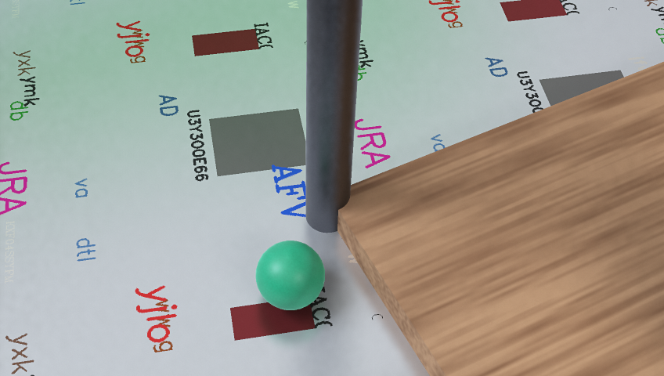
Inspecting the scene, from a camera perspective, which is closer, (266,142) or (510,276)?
(510,276)

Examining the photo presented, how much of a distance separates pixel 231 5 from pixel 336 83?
19.2cm

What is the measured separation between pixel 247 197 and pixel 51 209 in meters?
0.091

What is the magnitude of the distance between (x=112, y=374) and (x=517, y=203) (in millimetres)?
192

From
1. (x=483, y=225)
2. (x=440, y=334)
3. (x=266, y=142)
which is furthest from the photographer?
(x=266, y=142)

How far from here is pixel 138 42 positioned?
20.40 inches

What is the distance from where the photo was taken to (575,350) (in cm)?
39.0

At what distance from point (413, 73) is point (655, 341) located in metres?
0.191

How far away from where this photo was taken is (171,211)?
448mm

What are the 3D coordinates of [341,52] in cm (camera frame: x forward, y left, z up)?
(35.5, -0.3, 5.0)

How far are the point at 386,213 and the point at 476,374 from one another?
8.6 cm

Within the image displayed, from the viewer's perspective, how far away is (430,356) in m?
0.390

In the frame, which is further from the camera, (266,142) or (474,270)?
(266,142)

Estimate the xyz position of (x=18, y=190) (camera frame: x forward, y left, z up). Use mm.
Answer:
(454, 148, -1)

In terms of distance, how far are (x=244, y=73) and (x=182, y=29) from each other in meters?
0.049

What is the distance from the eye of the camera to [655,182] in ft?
1.461

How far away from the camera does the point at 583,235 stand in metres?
0.426

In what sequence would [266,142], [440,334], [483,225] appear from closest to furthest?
[440,334]
[483,225]
[266,142]

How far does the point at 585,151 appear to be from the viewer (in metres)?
0.456

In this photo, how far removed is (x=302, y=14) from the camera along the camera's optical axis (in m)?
0.536

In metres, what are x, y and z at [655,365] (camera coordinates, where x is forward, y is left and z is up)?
(0.386, -0.130, -0.071)

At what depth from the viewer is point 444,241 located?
16.60 inches
